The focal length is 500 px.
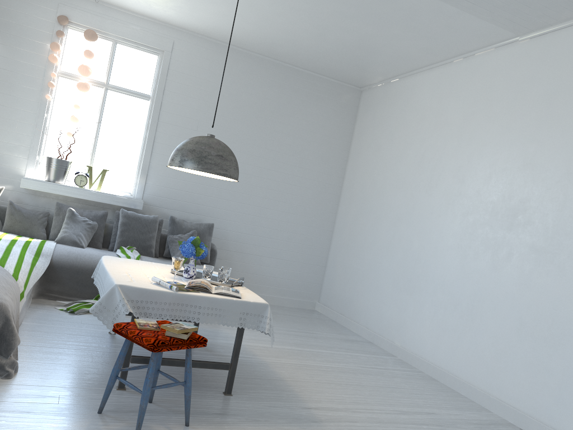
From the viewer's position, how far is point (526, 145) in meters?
4.79

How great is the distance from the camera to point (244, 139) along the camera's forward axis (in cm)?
743

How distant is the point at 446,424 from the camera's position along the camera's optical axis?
13.1 ft

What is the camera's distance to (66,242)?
5830 mm

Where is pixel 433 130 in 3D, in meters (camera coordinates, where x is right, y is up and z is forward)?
(1.83, 1.17, 6.17)

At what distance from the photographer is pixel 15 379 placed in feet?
10.5

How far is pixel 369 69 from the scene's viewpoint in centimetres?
707

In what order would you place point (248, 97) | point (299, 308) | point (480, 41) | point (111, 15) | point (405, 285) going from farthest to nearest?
1. point (299, 308)
2. point (248, 97)
3. point (111, 15)
4. point (405, 285)
5. point (480, 41)

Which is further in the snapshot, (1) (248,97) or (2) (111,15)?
(1) (248,97)

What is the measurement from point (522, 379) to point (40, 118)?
20.5 ft

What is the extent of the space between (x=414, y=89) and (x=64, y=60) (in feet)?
15.3

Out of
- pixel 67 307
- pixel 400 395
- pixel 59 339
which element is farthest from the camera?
pixel 67 307

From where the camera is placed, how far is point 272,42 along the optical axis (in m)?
6.77

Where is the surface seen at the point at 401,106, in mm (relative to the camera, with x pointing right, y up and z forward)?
(1604, 1636, 6920)

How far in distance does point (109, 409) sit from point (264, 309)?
1234mm

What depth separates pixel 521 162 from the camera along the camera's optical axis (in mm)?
4812

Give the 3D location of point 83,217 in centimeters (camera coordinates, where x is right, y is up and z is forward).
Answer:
(-252, 8, 615)

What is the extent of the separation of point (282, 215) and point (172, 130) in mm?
2082

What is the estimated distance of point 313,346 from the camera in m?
5.66

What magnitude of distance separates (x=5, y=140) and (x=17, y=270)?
2.78 metres

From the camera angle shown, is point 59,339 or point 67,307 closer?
point 59,339

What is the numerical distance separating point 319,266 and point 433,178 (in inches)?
107
